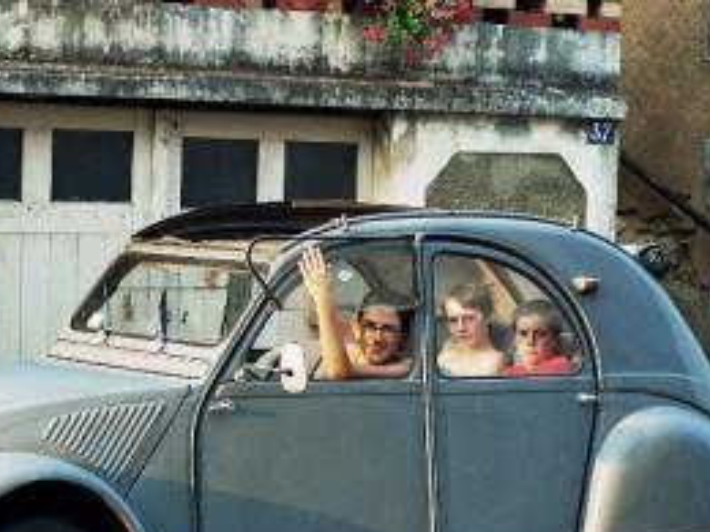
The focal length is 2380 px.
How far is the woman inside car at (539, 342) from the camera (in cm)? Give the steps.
Opposite edges: (539, 299), (539, 375)
Actual span: about 31.8 cm
Apparent span = 375 - 299 = 76 px
Distance from the camera = focal length * actual span / apparent span = 2380 * 31.8 / 76 = 995.8 cm
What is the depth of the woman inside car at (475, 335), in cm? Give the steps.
Opposite edges: (472, 282), (472, 377)
Actual span: about 38.3 cm
Apparent span = 377 - 282 = 95 px
Distance from the camera = focal length * actual span / apparent span = 2380 * 38.3 / 95 = 959.5 cm
